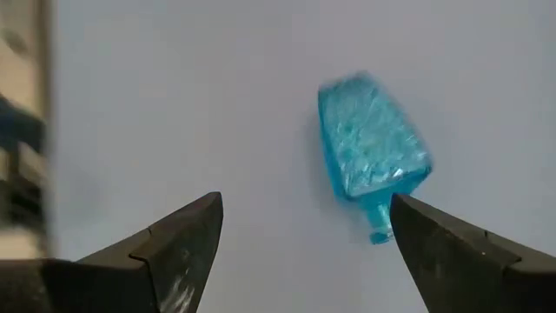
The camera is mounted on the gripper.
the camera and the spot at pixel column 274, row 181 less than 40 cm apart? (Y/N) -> Y
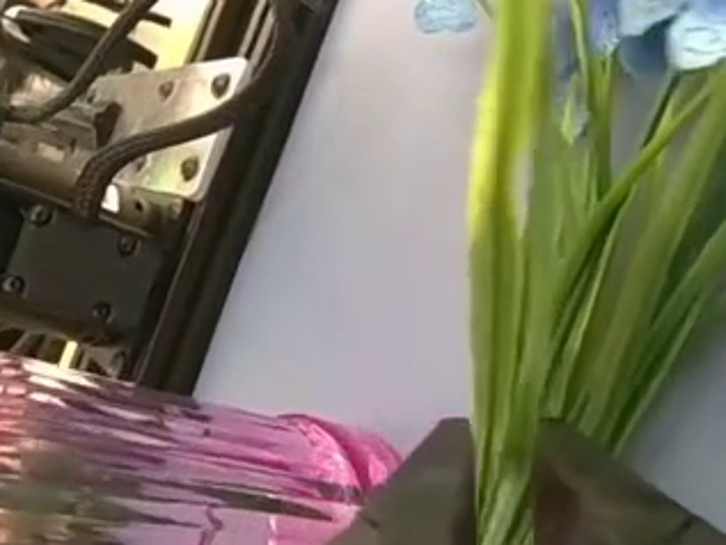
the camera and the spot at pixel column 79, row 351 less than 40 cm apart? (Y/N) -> Y
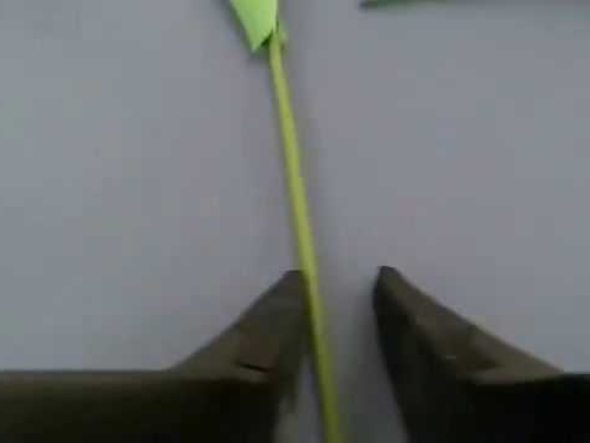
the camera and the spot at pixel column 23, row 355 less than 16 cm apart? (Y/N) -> Y
